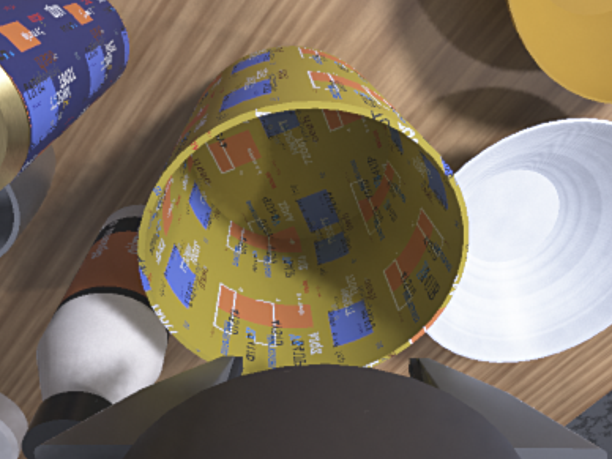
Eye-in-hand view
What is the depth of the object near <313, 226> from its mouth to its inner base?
113 millimetres

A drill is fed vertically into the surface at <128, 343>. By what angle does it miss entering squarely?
66°

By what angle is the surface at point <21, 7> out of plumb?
0°

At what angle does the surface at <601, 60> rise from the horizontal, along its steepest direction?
53°

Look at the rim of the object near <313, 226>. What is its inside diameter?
118 millimetres

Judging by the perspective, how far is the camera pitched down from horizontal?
60°

